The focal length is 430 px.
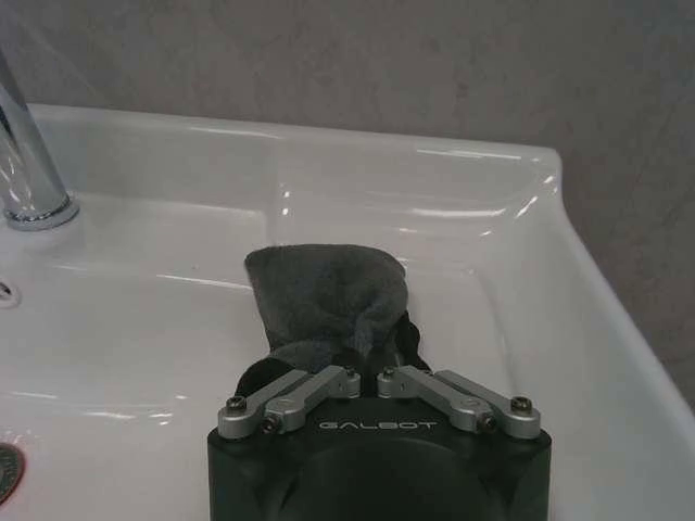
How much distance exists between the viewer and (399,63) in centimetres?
30.2

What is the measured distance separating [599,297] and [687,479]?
96 millimetres

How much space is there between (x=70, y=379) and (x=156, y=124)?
0.659ft

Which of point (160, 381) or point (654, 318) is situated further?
point (654, 318)

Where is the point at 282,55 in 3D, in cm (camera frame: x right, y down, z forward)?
(-4.3, -15.1, 30.5)

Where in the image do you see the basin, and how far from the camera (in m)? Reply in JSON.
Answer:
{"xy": [565, 250], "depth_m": 0.268}

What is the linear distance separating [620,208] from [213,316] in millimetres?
346

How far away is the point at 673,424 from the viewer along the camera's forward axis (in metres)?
0.170

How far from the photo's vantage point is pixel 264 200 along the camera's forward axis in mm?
338

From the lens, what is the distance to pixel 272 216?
0.336m

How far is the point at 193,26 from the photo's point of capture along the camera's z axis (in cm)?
29.7

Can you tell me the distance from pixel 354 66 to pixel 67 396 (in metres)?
0.318

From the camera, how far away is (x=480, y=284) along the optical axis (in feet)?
1.019

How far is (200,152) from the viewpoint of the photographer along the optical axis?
1.080ft

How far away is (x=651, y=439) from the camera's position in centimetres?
17.5

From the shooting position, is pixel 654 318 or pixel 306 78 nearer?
pixel 306 78

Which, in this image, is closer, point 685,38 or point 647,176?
point 685,38

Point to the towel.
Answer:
[326,292]

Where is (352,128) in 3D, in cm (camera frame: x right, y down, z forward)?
(0.8, -10.7, 33.3)
